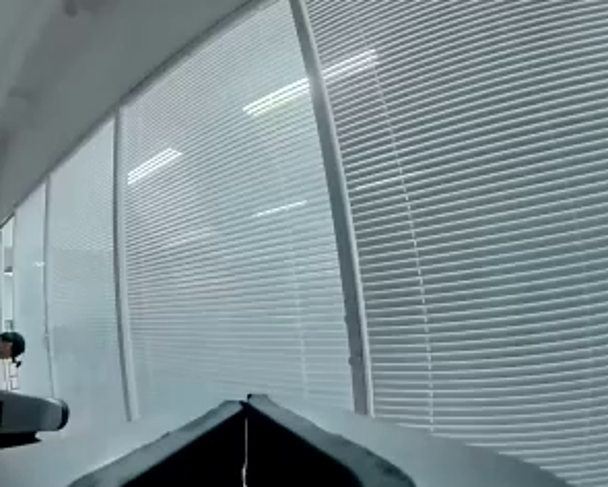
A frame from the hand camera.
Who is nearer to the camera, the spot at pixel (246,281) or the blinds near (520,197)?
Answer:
the blinds near (520,197)
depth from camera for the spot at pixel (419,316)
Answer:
754 mm
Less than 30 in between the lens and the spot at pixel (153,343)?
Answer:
no
